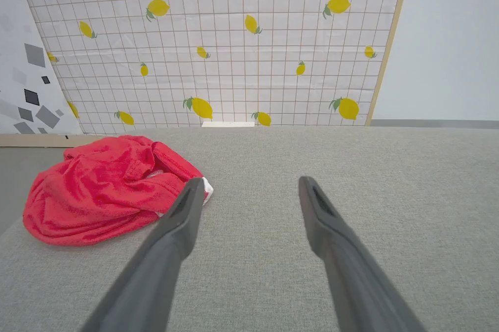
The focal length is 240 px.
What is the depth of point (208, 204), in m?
0.31
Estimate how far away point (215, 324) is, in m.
0.20
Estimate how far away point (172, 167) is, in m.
0.31
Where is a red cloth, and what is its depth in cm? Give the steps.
Location: (96, 200)
Opposite edges: (23, 216), (185, 160)
Size in the image = √((185 - 23)² + (216 - 160)²) = 171 px
Physical size ≈ 19.6 cm
Depth = focal length × physical size / size in the image = 240 × 19.6 / 171 = 27.5 cm
